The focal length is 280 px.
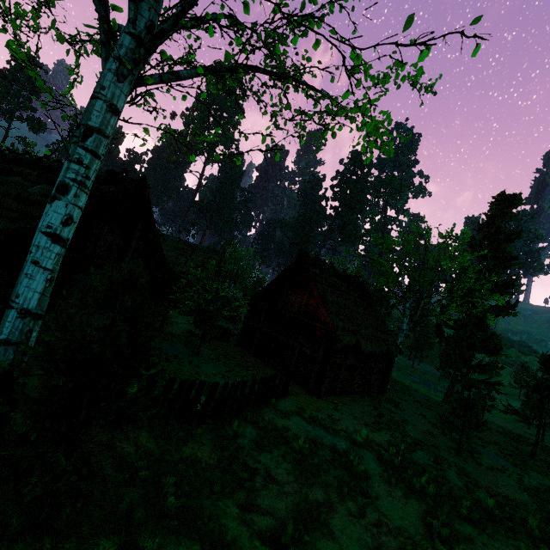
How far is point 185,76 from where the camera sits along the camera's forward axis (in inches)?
278

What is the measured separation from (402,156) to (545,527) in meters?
74.3

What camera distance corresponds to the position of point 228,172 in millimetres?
69188

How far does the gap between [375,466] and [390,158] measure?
241 ft

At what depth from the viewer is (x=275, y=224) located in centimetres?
7388

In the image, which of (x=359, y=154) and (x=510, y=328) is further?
(x=510, y=328)

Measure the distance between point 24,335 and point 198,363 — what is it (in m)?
10.6

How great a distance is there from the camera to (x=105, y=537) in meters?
3.82

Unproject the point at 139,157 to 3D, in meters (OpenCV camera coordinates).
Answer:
(-33.38, -28.93, 67.81)

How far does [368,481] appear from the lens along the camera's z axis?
332 inches

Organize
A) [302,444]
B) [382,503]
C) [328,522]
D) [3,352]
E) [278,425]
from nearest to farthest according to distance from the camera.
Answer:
[3,352]
[328,522]
[382,503]
[302,444]
[278,425]

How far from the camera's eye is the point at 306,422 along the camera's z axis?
11.3 meters

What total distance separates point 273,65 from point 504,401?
49402 mm

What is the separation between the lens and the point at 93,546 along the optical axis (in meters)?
3.64

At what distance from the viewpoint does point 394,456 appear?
10.1m

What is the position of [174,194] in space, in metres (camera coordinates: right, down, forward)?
(-27.67, -22.21, 76.00)

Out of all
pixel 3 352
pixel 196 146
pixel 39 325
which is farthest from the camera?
pixel 196 146

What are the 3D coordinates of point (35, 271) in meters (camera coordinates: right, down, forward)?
(-4.38, -0.07, 5.03)

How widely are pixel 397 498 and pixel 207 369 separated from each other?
9293mm

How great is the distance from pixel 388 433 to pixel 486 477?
398 centimetres

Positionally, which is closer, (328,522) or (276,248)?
(328,522)

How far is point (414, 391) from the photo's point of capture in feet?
82.6

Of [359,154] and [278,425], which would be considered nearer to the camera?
[278,425]
